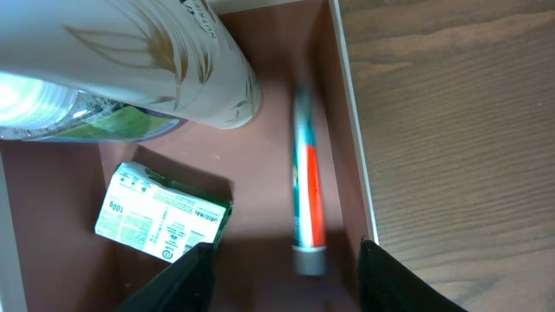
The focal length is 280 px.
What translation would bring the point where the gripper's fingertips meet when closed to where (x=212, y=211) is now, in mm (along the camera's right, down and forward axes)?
(-46, 4, 102)

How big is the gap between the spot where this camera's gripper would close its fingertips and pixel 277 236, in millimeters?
132

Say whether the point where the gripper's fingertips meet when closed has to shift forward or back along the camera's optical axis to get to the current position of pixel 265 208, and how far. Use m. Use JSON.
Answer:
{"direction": "forward", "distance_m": 0.128}

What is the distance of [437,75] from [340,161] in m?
0.110

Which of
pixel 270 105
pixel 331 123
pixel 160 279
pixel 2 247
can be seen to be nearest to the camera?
pixel 160 279

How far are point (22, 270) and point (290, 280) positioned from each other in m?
0.168

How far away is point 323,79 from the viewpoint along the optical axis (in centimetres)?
21.5

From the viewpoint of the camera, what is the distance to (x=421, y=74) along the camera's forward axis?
0.722 ft

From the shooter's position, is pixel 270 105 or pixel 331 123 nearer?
pixel 331 123

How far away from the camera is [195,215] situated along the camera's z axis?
197 millimetres

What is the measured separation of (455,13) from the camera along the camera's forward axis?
21.8 centimetres

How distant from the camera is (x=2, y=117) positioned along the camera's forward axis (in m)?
0.108

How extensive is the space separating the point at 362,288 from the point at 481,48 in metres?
0.223

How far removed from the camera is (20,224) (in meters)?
0.154

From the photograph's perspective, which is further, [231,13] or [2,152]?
[231,13]

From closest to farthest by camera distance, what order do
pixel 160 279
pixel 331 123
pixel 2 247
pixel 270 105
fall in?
pixel 160 279 → pixel 2 247 → pixel 331 123 → pixel 270 105

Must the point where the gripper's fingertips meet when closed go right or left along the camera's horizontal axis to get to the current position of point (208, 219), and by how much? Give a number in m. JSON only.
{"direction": "left", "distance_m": 0.049}

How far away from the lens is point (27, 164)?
0.162 metres

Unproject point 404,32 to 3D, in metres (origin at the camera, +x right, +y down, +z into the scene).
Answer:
(0.098, -0.098, 0.220)

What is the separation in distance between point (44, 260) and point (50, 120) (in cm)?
9.9

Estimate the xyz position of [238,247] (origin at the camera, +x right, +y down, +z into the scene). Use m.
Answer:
(-0.033, 0.072, 0.225)

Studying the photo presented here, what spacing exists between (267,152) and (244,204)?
4.6 cm

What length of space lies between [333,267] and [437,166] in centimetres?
11.4

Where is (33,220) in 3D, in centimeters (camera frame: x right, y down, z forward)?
(-14.3, 3.7, 16.1)

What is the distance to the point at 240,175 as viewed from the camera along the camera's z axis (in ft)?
0.735

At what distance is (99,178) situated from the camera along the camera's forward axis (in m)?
0.223

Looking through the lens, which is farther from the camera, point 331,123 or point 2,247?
point 331,123
